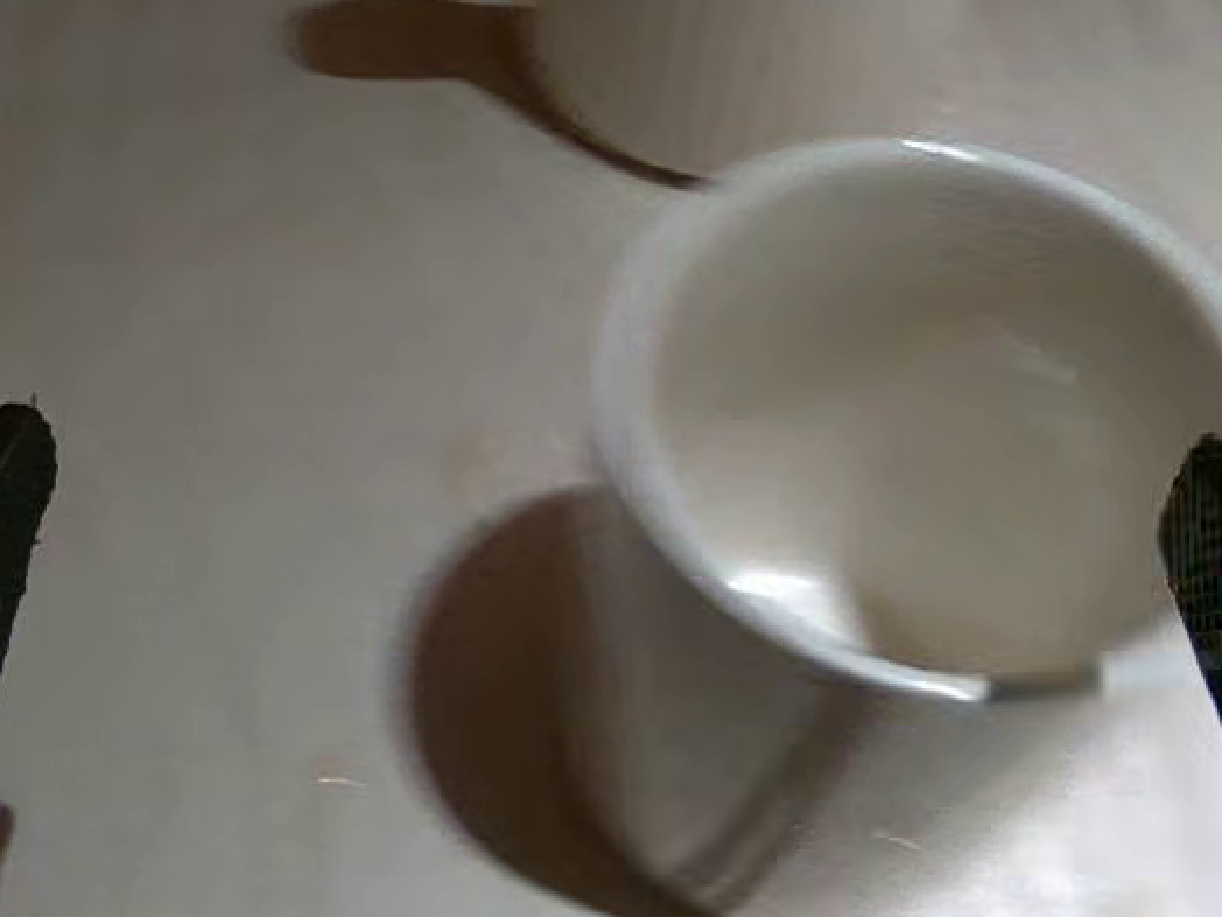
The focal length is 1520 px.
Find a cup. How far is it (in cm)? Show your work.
Position in the image: (919, 472)
Edge pixels: (707, 908), (1026, 162)
Size in the image = sqrt((1026 - 707)^2 + (908 - 162)^2) = 811 px
Actual size ≈ 12.7 cm
Depth = focal length * actual size / size in the image = 1520 * 12.7 / 811 = 23.8 cm
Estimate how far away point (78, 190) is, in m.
0.345
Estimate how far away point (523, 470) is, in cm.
30.8
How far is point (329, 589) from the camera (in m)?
0.293
